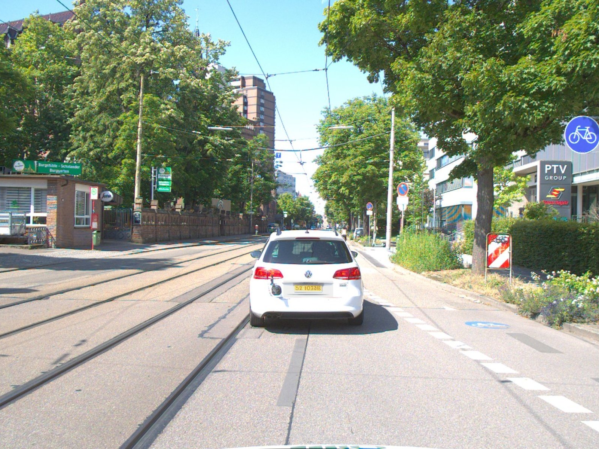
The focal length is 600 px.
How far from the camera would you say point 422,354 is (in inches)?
286

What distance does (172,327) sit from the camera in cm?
924

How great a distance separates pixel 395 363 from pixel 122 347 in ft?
11.1

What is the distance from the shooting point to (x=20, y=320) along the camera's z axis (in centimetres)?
957

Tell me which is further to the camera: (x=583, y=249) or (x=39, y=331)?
(x=583, y=249)

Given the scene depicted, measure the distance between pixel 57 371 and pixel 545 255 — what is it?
18.6m

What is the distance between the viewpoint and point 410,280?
61.4ft

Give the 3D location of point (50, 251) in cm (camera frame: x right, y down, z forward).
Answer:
(-1171, 122, 2855)

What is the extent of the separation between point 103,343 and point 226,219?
66436mm

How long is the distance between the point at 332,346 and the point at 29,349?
3.68m

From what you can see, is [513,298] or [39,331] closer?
[39,331]

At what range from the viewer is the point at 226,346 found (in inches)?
309

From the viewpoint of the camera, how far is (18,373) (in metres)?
6.24

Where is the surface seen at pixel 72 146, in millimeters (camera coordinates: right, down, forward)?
(-23233, -7599, 61931)

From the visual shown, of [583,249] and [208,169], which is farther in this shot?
[208,169]

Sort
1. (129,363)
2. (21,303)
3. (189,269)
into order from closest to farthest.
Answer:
(129,363) → (21,303) → (189,269)

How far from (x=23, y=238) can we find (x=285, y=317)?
24797 mm

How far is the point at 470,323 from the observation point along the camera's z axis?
10046mm

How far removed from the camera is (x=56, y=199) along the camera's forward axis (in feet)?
98.8

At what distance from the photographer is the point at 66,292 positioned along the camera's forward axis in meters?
13.5

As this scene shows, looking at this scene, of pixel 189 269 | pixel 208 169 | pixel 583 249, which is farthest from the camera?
pixel 208 169

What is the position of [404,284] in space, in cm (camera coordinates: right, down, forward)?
(296, 161, 1707)

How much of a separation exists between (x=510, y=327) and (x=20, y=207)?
27424mm
